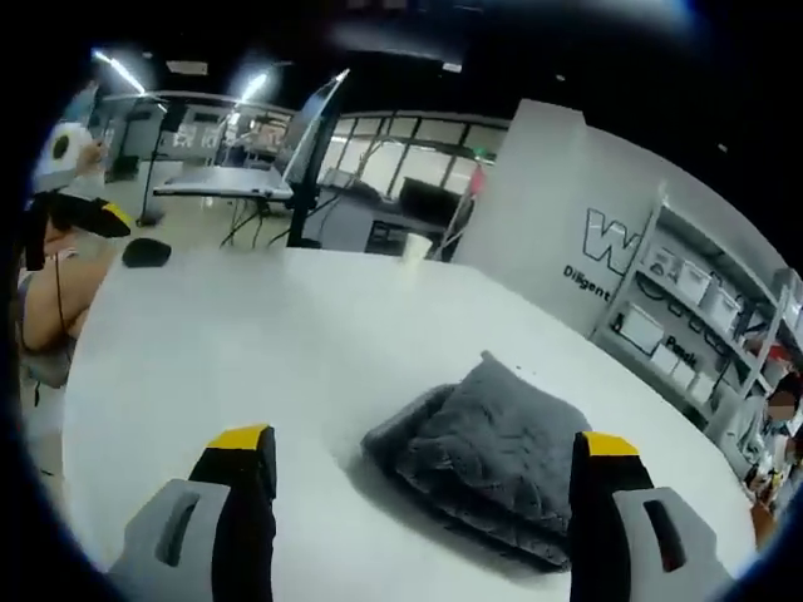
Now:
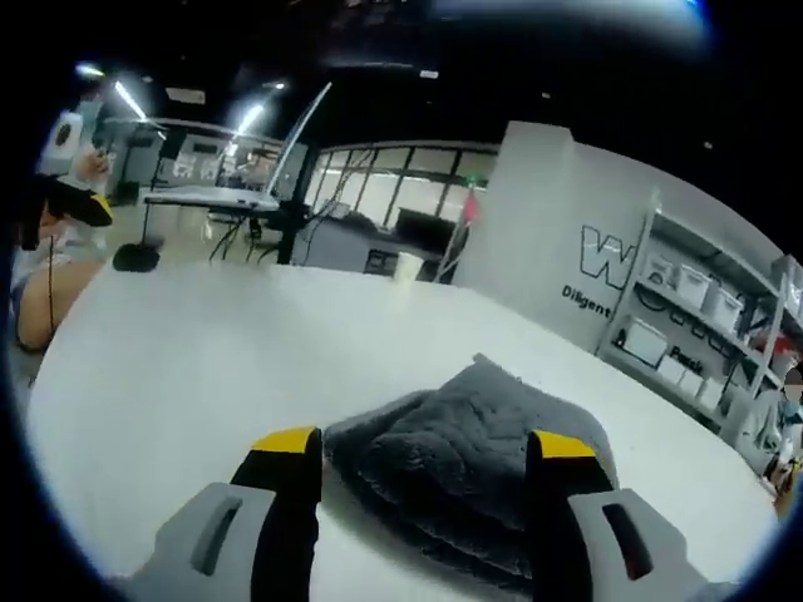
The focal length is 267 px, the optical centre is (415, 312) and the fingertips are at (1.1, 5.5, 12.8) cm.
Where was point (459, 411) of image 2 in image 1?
[473, 415]
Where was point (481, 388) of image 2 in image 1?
[489, 389]
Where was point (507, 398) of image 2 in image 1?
[512, 398]
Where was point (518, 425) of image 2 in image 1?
[521, 426]
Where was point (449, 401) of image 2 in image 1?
[465, 405]
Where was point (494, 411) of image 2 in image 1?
[502, 413]
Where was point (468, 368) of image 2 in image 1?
[477, 367]
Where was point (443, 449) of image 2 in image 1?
[466, 452]
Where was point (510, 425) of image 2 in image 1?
[514, 426]
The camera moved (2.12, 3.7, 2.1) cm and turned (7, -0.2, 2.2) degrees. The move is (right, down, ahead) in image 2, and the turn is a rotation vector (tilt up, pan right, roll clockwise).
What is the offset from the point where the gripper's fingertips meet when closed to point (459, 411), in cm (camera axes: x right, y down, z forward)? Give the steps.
In image 1: (473, 415)
Lens distortion: too large to triangulate
Estimated depth ≈ 15.1 cm
Right of the camera ≈ 2.6 cm
Down from the camera ≈ 6.0 cm
Offset = (right, down, depth) - fingertips = (2.6, 6.0, 15.1) - (1.1, 5.5, 12.8) = (1.5, 0.5, 2.3) cm
Between the fingers? no
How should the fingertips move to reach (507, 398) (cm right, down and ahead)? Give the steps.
In image 1: (512, 398)
Lens distortion: too large to triangulate
Estimated depth ≈ 18.7 cm
Right of the camera ≈ 6.9 cm
Down from the camera ≈ 6.5 cm
Offset = (right, down, depth) - fingertips = (6.9, 6.5, 18.7) - (1.1, 5.5, 12.8) = (5.8, 1.0, 5.9) cm
Between the fingers? no
